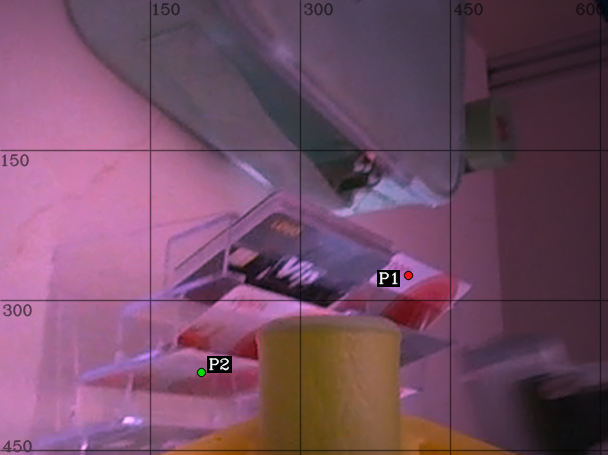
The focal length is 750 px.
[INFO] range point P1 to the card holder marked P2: 11.5 centimeters
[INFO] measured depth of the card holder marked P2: 30.6 centimeters
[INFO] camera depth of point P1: 36.5 centimeters
